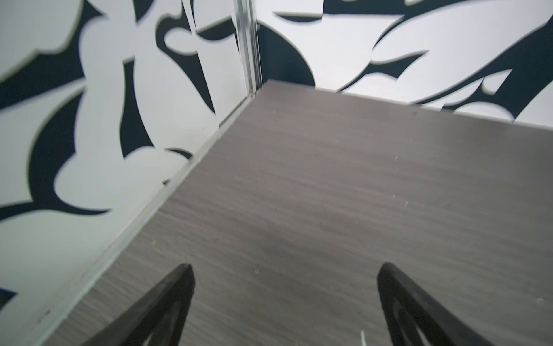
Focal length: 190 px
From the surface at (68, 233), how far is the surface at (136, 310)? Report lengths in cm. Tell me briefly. Approximately 26.0 cm.
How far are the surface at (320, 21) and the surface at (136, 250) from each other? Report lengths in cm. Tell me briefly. roughly 45.0 cm
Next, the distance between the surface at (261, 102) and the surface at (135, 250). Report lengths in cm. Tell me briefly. Somewhere around 30.3 cm.
